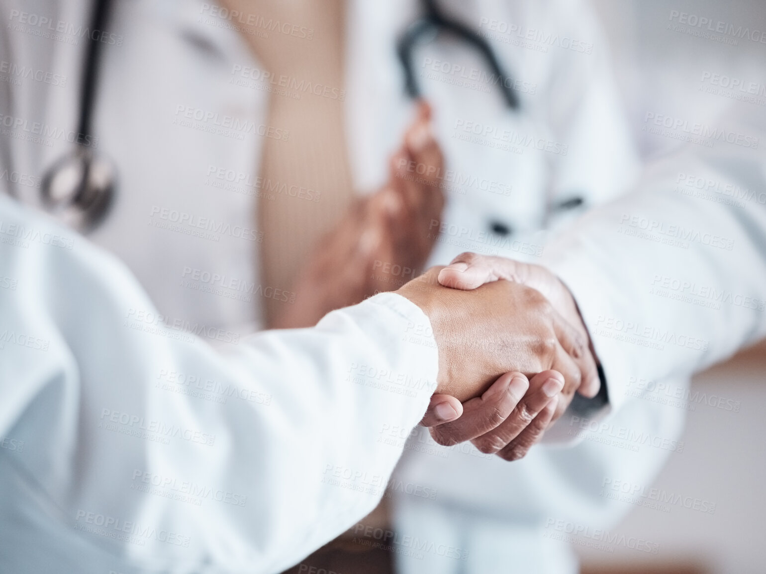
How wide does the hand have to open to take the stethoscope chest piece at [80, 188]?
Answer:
About 5 centimetres.
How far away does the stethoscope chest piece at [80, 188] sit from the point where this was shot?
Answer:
About 54 centimetres.
